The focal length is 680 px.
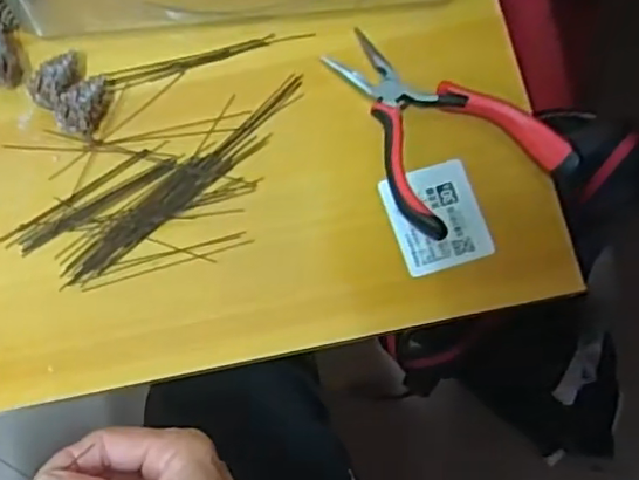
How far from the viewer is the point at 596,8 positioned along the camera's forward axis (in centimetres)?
104.9

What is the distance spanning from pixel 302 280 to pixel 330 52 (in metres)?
0.139

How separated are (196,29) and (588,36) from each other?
759mm

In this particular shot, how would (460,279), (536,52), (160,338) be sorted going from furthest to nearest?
(536,52) → (460,279) → (160,338)

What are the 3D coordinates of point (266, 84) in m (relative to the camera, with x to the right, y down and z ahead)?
(-0.035, -0.089, 0.433)

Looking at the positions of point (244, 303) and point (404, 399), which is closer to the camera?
point (244, 303)

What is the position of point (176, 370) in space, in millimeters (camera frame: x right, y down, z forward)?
(-78, 71, 363)

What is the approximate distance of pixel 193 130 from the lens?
1.368 feet

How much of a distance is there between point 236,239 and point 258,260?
17mm

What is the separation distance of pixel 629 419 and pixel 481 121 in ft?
1.937

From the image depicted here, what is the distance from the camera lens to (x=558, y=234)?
435 mm

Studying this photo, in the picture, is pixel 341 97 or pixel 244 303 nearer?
pixel 244 303

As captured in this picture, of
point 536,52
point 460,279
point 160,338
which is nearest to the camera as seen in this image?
point 160,338

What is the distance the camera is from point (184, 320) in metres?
0.373

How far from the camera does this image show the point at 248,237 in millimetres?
401

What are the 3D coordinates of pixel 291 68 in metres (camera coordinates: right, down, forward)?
(-0.021, -0.098, 0.439)

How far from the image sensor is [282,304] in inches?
15.28

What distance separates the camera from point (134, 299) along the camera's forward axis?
1.226 feet

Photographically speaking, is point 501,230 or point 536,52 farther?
point 536,52

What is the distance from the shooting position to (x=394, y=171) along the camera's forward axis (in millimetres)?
422

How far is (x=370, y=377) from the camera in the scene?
0.895 metres

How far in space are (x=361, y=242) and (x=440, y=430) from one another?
545mm

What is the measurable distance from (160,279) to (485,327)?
57.6 cm
